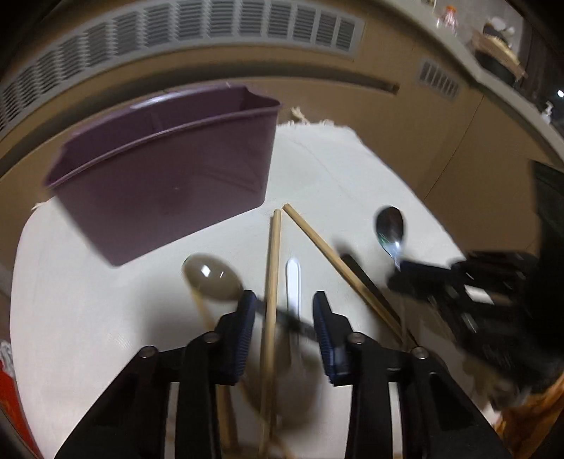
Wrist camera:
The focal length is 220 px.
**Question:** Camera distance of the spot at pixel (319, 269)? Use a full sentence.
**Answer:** Judging by eye, the spot at pixel (319, 269) is 0.19 m from the camera.

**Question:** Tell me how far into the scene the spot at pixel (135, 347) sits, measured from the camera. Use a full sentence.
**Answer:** The spot at pixel (135, 347) appears at a camera distance of 0.12 m.

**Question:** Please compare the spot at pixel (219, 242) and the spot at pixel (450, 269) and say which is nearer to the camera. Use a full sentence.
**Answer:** For the spot at pixel (219, 242) versus the spot at pixel (450, 269), closer to the camera is the spot at pixel (450, 269).

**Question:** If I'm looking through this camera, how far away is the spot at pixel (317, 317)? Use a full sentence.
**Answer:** Looking through the camera, the spot at pixel (317, 317) is about 0.10 m away.

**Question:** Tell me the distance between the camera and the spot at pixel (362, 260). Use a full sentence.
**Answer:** The z-distance from the camera to the spot at pixel (362, 260) is 0.20 m.

